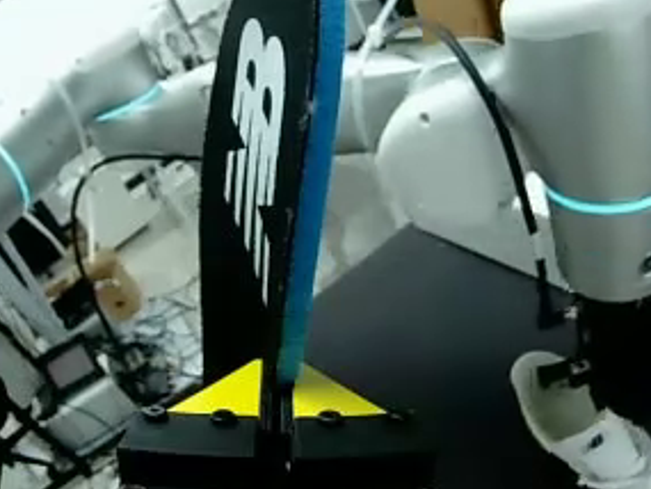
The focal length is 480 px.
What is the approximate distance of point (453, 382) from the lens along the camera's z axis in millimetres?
630

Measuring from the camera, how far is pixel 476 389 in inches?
23.86

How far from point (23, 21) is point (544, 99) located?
4853 mm

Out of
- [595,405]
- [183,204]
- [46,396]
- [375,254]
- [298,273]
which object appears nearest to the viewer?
[298,273]

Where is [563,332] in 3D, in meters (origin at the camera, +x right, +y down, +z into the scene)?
(0.329, 0.127, 0.606)

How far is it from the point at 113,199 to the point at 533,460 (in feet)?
12.074

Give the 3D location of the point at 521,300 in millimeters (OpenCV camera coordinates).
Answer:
(295, 89, 684)

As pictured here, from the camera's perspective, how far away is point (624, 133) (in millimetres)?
203

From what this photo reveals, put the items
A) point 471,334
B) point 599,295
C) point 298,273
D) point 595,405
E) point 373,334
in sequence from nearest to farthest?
point 298,273
point 599,295
point 595,405
point 471,334
point 373,334

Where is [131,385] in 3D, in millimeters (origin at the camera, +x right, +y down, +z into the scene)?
(-814, 621, 1900)

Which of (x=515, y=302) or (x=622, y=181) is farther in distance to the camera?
(x=515, y=302)

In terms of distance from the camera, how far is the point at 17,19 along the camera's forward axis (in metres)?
3.508

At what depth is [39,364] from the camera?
1731 mm

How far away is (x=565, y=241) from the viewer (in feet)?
0.893

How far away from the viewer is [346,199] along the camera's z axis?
2714 millimetres

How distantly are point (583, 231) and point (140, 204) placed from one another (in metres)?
4.093

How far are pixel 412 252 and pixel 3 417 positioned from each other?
1893 millimetres

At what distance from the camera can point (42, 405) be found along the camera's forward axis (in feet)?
5.615

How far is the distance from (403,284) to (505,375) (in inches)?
11.06

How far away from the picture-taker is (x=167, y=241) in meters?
3.418

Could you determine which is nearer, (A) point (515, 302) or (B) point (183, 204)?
(A) point (515, 302)

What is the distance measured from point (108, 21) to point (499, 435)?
467.1 cm

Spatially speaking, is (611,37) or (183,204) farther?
(183,204)
